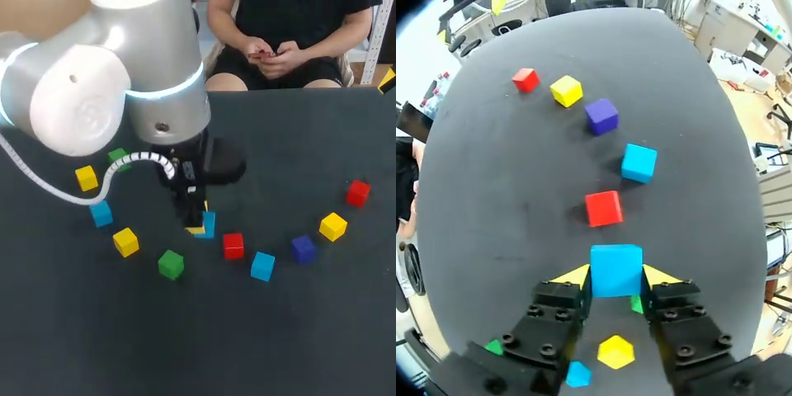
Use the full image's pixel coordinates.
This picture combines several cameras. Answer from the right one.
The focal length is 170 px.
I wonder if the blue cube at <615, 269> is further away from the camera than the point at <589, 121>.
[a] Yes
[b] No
[b] No
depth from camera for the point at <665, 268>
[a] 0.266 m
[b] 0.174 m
[b] 0.174 m
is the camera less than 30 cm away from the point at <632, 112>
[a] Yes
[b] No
[a] Yes
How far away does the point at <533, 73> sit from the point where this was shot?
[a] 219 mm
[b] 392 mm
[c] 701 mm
[a] 219 mm
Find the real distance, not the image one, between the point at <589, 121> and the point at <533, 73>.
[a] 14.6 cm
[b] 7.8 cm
[a] 14.6 cm
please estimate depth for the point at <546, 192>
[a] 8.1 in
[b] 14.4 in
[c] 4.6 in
[a] 8.1 in
